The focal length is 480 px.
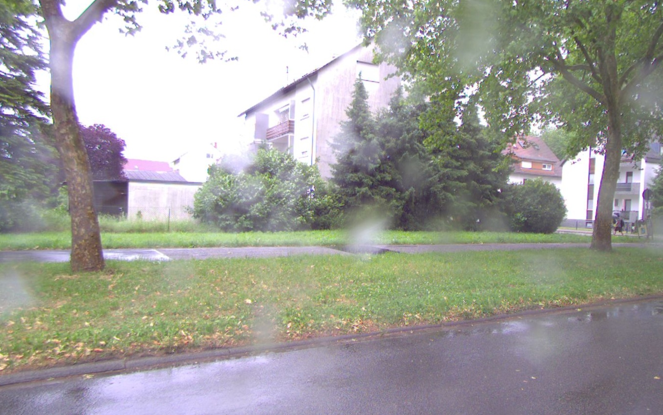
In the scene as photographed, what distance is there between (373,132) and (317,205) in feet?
18.9

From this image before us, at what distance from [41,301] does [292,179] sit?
2047 cm

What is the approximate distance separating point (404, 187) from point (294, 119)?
36.1 ft

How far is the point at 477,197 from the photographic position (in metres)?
33.1

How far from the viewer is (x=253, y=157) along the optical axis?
1049 inches

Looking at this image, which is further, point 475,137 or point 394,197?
point 475,137

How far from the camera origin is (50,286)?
694 cm

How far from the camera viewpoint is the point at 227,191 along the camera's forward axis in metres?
24.2

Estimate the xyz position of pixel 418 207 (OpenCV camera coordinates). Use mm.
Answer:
(5670, 37, 31358)

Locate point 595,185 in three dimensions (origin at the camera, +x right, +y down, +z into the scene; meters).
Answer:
(8.81, -0.70, 15.96)

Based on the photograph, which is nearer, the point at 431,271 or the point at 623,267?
the point at 431,271

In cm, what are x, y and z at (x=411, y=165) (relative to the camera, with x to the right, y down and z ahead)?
(509, -255, 3081)

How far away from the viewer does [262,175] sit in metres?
25.0

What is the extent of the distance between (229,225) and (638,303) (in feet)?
60.9

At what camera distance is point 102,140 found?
49752mm

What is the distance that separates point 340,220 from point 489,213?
11.3 meters

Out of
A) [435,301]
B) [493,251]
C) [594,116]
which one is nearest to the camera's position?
[435,301]

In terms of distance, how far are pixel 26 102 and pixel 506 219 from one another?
29515 millimetres

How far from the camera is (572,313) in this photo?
8.54 m

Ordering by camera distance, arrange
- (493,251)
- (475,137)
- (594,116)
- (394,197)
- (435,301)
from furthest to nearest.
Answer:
1. (475,137)
2. (394,197)
3. (594,116)
4. (493,251)
5. (435,301)

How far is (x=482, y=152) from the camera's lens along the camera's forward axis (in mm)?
33419

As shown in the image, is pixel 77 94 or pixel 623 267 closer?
pixel 77 94

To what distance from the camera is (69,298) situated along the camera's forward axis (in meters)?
6.37
